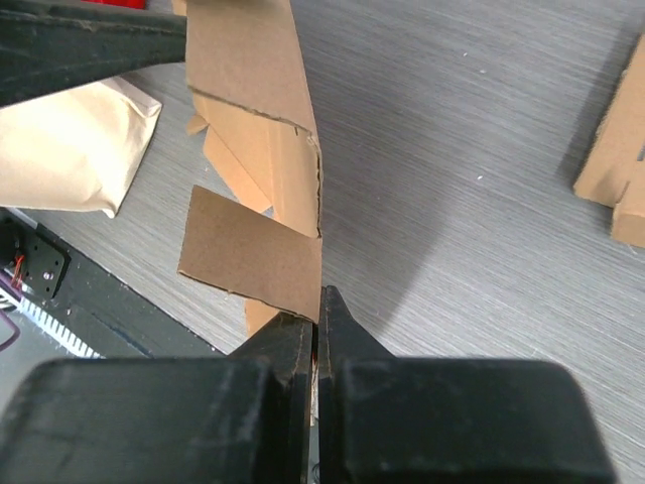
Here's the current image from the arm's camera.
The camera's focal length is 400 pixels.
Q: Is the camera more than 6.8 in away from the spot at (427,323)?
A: yes
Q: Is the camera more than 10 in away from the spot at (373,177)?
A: yes
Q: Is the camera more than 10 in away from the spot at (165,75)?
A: yes
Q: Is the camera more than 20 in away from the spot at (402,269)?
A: no
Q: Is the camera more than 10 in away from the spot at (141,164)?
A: yes
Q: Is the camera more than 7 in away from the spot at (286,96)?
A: no
